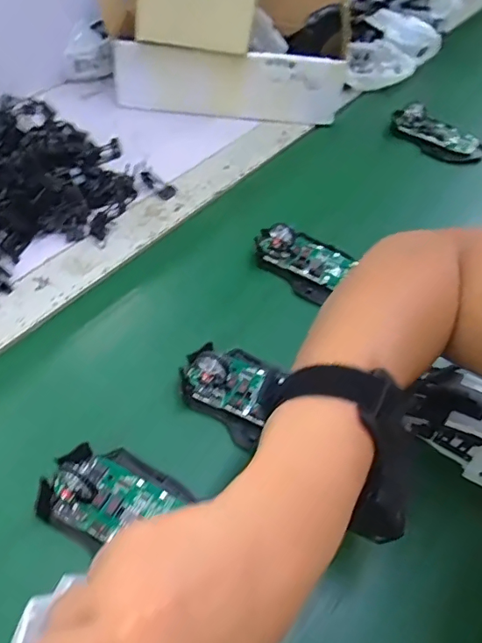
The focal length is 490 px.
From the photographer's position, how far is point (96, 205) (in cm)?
49.0

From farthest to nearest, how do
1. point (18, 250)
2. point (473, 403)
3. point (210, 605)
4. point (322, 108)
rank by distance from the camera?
point (322, 108) > point (18, 250) > point (473, 403) > point (210, 605)

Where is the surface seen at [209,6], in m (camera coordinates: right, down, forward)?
(-0.039, -0.320, 0.551)

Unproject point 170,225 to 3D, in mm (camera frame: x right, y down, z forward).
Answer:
(-72, -91, 491)

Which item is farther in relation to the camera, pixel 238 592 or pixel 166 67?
pixel 166 67

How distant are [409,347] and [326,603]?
0.541 feet

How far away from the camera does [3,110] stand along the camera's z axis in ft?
1.87

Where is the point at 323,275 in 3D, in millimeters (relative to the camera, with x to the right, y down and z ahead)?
(70, -38, 459)

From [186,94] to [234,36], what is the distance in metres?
0.09

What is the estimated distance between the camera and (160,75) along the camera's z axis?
24.03 inches

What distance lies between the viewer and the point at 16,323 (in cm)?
38.8

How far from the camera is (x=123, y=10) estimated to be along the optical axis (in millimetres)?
645

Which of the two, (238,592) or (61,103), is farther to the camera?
(61,103)

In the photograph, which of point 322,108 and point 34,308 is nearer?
point 34,308

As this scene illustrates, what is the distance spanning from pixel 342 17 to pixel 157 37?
0.22m

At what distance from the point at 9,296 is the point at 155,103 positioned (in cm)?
34.5

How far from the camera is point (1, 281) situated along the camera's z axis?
0.41m

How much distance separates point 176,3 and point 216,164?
162 mm

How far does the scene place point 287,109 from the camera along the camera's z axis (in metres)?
0.64

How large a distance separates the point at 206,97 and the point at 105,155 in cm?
16.2

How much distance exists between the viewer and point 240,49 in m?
0.59

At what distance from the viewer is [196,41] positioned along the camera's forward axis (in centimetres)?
58.2

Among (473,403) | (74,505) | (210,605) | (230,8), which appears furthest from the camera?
(230,8)
